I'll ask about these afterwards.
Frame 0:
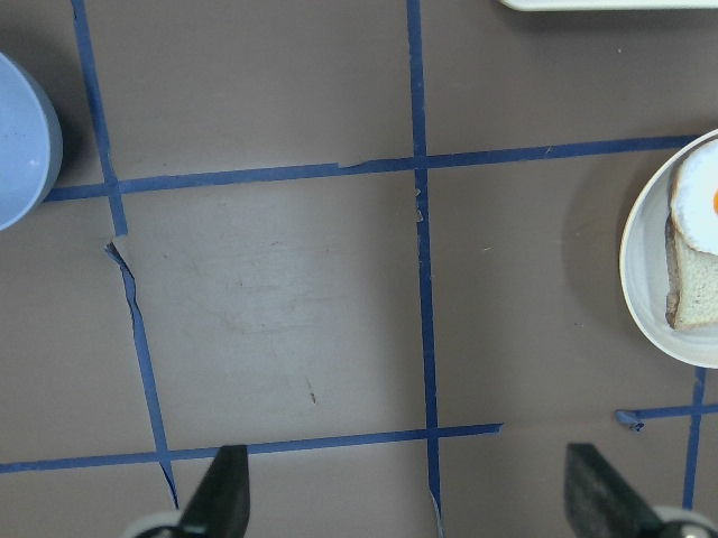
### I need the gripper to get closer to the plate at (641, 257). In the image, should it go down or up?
Up.

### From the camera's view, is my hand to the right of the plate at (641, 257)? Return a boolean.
False

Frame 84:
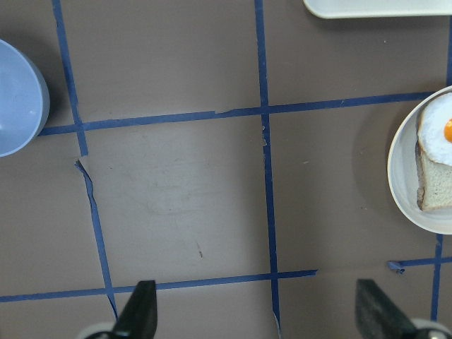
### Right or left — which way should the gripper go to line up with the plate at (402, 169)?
Right.

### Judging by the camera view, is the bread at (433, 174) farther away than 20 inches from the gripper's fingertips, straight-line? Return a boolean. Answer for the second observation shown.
False

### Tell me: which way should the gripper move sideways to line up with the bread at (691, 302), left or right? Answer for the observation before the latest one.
Right.

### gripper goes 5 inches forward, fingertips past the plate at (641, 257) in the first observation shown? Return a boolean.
False

